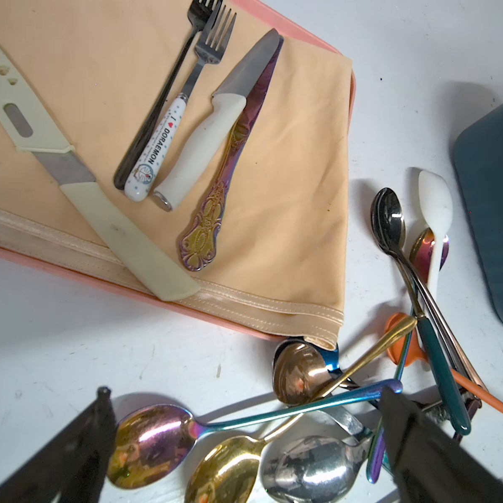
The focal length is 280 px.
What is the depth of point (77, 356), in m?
0.175
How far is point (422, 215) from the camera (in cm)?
29.3
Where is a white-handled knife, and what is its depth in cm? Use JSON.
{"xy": [13, 102], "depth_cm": 18.2}
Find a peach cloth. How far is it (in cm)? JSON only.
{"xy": [94, 53], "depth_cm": 21.1}
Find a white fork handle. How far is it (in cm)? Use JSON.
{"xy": [145, 172], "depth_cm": 19.4}
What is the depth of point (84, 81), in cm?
20.4
